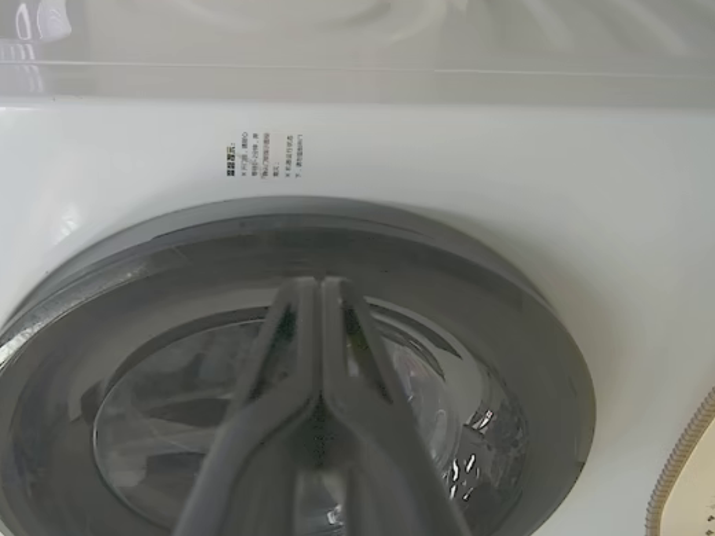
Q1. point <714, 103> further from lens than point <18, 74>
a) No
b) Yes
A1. b) Yes

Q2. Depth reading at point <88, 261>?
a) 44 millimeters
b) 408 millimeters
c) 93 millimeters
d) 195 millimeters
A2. b) 408 millimeters

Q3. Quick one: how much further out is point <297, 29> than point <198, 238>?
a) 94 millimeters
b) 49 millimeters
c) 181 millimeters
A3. a) 94 millimeters

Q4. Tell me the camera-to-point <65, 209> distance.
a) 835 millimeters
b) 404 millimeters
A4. b) 404 millimeters

